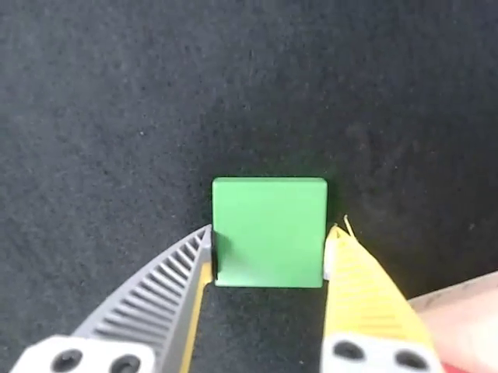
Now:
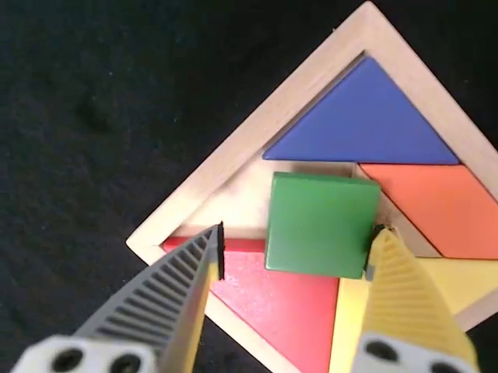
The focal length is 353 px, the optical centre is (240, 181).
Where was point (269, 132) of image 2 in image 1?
out of view
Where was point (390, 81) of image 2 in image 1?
out of view
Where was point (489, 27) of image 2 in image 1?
out of view
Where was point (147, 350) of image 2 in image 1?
on the gripper
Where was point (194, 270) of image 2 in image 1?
on the gripper
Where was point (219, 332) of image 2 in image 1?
out of view
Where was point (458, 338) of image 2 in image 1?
on the gripper
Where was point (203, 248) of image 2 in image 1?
on the gripper
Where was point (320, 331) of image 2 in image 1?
out of view
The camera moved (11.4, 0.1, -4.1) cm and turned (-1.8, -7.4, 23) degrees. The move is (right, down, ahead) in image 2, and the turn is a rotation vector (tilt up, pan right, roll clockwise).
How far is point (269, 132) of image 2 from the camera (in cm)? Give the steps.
Same point in image 1: out of view, so can't triangulate
Depth by eye ≈ 12.2 cm
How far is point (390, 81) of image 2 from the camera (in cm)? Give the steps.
Same point in image 1: out of view, so can't triangulate
Depth by eye ≈ 10.9 cm
